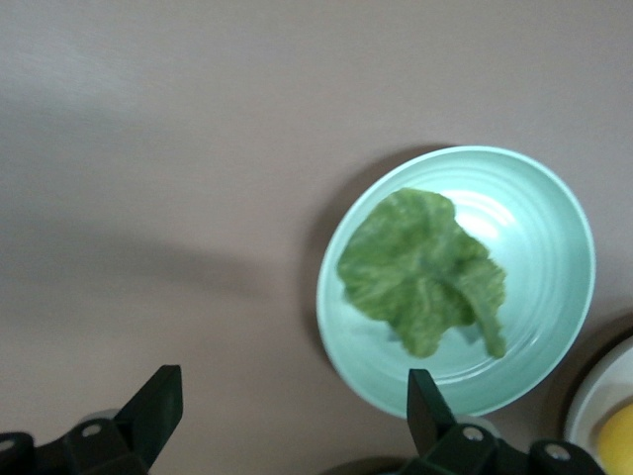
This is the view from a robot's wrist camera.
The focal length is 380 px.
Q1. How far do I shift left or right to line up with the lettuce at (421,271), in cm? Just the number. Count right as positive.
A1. +7.8

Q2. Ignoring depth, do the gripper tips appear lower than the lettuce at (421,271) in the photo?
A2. yes

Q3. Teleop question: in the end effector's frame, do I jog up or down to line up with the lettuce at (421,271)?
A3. up

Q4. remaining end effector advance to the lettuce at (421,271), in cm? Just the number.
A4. 9.3

